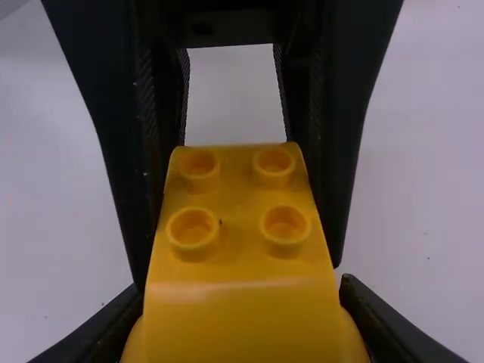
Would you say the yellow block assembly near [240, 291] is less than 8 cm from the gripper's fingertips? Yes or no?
yes
